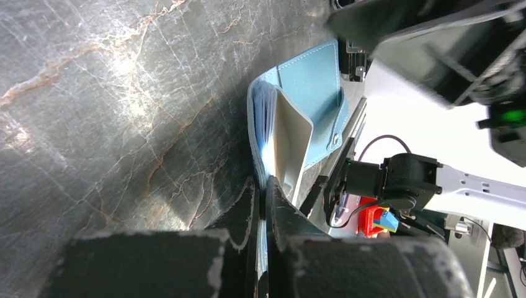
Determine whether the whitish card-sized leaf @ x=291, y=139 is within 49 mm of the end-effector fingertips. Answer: Yes.
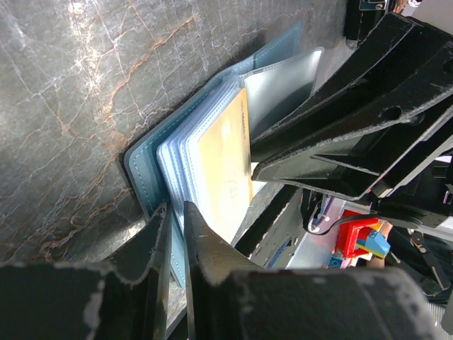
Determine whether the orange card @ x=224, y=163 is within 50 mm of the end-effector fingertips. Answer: Yes.
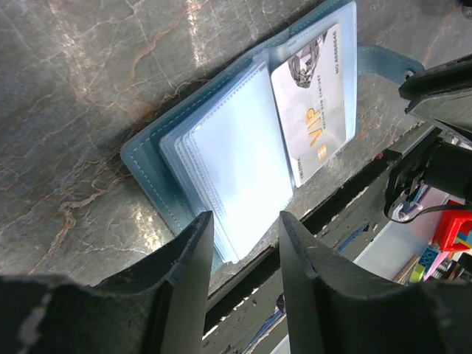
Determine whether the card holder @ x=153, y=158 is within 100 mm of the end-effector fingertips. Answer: Yes.
